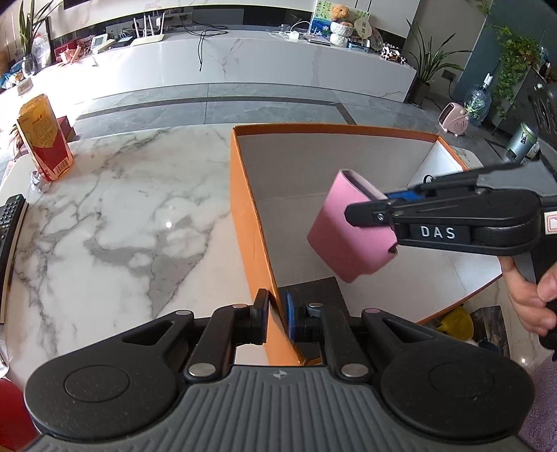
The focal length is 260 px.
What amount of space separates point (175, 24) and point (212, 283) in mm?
1701

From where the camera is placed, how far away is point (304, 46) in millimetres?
1252

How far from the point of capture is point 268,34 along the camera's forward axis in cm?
127.7

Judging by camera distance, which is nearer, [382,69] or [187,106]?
[187,106]

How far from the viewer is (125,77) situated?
1164 mm

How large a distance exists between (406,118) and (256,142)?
1.69 metres

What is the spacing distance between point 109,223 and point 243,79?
1445 mm

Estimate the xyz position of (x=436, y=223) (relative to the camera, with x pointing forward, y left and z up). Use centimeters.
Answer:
(11.4, -8.0, 0.5)

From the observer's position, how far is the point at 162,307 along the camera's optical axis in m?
0.24

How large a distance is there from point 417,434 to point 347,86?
1863mm

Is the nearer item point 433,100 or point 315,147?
point 315,147

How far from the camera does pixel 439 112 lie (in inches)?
68.98

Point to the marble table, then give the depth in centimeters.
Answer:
[115,216], 29.2 centimeters

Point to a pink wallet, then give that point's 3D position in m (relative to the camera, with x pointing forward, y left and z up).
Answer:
(348,231), at (0.219, -0.060, 0.001)

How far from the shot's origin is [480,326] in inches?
10.05

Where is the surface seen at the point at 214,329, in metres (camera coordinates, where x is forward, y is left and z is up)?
(0.082, 0.022, -0.033)

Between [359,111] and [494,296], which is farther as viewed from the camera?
[359,111]

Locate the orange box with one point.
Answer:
(249, 223)

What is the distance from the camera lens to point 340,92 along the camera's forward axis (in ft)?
5.01

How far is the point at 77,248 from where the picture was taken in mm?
256

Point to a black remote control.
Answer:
(10,229)
